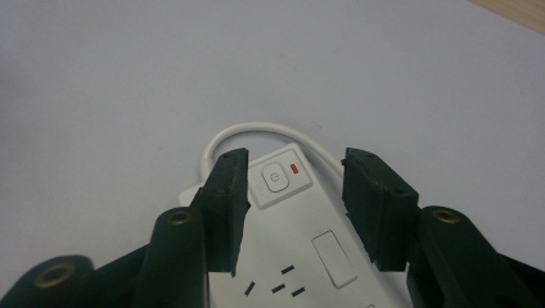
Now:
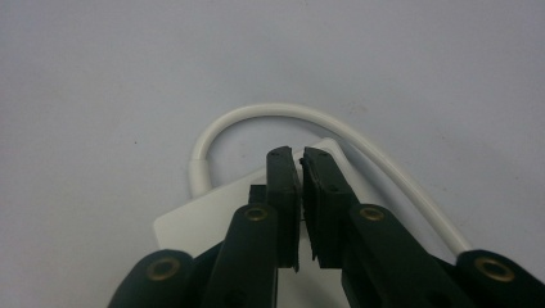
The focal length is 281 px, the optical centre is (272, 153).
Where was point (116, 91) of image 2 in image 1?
[146, 112]
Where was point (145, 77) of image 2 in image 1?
[168, 103]
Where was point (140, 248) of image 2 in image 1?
hidden
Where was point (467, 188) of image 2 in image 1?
hidden
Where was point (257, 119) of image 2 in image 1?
[247, 133]
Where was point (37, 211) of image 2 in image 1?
[85, 194]
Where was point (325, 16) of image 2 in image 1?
[295, 66]
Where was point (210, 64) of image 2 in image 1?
[214, 96]
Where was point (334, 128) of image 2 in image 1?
[299, 139]
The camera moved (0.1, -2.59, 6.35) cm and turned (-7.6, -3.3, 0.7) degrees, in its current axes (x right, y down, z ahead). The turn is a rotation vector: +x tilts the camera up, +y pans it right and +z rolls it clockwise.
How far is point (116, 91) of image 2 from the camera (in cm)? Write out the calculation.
Match in image 1: (146, 112)
Lens distortion: small
Without the rotation = (146, 112) rotated by (7.6, 3.3, -0.7) degrees = (161, 76)
Shift in x = 161 - 116 = 45 px
Pixels from centre = 161 - 272 = -111 px
Depth = (focal length · move right - pixels from centre · move ahead) / shift = (281 · 0.1 - (-111) · 6.35) / 45 = (28.1 - (-704.85)) / 45 = 732.95 / 45 = 16.3 cm
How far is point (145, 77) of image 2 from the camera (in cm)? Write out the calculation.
Match in image 1: (168, 103)
Lens distortion: small
Without the rotation = (168, 103) rotated by (7.6, 3.3, -0.7) degrees = (182, 66)
Shift in x = 182 - 145 = 37 px
Pixels from centre = 182 - 272 = -90 px
Depth = (focal length · move right - pixels from centre · move ahead) / shift = (281 · 0.1 - (-90) · 6.35) / 37 = (28.1 - (-571.5)) / 37 = 599.6 / 37 = 16.2 cm
